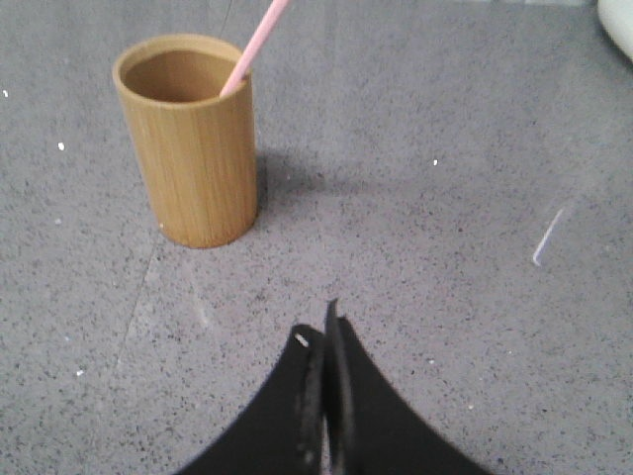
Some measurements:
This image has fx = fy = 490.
depth from camera for the tan bamboo holder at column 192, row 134
Use inches. Just the number.

11.3

Where does the tan bamboo holder sit, left or right, with respect to the gripper?

left

vertical gripper-frame offset to the tan bamboo holder, in inches? Just the number. Count down as positive.

-0.8

